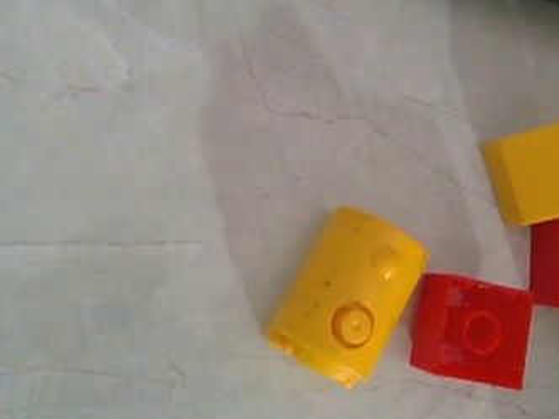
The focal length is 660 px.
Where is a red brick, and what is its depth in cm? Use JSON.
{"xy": [475, 330], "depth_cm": 21.2}
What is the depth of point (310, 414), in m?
0.213
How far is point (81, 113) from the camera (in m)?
0.209
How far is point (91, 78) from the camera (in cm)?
21.1
